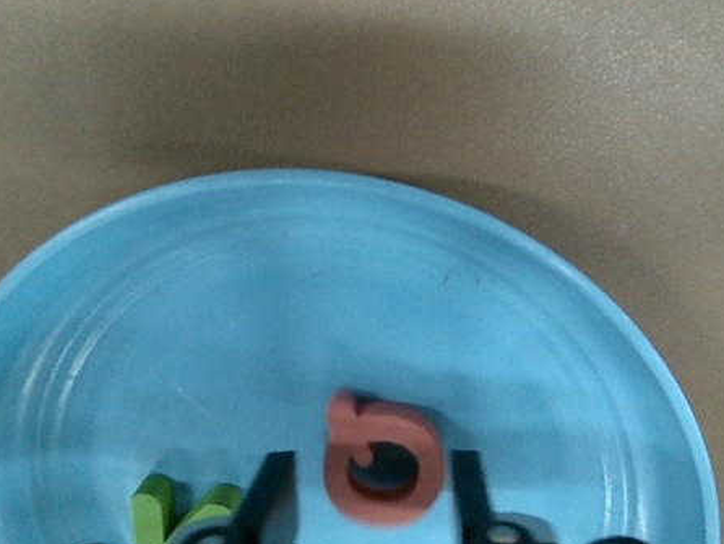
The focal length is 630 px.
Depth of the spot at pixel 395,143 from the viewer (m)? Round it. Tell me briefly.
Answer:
0.15 m from the camera.
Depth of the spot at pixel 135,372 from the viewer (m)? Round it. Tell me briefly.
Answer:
0.17 m from the camera.
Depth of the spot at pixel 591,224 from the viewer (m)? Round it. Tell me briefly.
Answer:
0.15 m from the camera.
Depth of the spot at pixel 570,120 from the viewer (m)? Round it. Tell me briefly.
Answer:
0.14 m from the camera.
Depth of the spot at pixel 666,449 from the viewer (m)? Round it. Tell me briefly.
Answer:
0.14 m from the camera.
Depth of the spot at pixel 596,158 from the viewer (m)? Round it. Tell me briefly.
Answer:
0.15 m from the camera.
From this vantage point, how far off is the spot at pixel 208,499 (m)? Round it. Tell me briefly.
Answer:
Roughly 0.18 m from the viewpoint.
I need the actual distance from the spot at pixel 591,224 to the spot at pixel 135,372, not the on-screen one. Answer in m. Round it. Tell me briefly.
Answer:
Best guess: 0.13 m.
